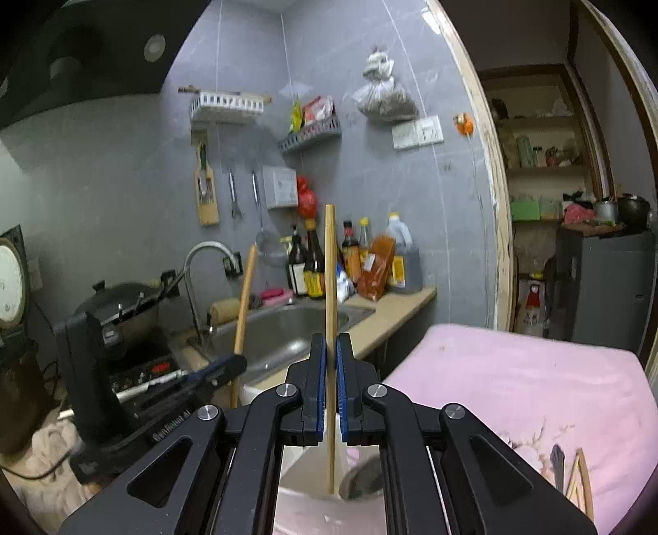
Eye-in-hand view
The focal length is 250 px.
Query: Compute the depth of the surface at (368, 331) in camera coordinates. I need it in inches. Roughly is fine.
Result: 22
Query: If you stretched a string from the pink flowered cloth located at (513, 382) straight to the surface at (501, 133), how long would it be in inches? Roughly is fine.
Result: 76
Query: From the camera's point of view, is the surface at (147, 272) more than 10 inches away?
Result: Yes
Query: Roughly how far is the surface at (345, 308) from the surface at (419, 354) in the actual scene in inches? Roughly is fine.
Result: 13
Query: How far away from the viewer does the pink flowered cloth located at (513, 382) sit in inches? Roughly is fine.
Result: 10
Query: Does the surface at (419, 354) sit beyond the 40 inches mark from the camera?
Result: No
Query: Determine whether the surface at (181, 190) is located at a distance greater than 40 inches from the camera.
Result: No
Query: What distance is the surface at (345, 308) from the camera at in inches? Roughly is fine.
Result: 28
